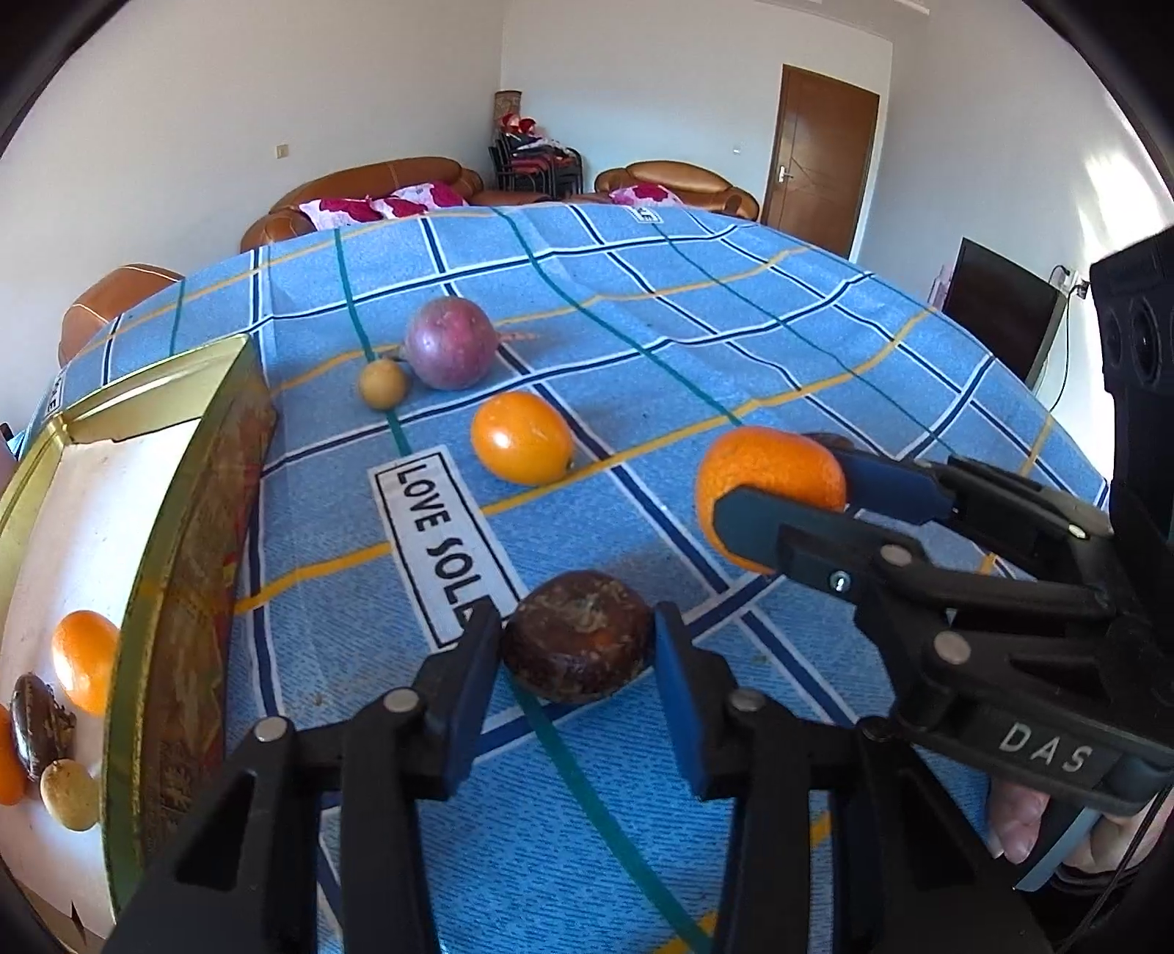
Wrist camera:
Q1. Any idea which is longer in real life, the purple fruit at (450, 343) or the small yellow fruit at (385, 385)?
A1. the purple fruit

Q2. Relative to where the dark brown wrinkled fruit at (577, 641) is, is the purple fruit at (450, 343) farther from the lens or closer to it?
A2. farther

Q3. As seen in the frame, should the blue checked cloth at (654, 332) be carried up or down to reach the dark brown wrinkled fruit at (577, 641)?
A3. down

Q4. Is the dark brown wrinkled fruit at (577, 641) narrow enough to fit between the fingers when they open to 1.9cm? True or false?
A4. false

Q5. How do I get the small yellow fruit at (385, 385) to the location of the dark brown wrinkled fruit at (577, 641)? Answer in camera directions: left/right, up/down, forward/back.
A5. 9.6cm to the right, 9.2cm down, 10.3cm back

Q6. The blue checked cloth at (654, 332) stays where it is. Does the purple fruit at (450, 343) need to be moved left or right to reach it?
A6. right

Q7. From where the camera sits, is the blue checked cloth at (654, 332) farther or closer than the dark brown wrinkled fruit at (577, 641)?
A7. farther

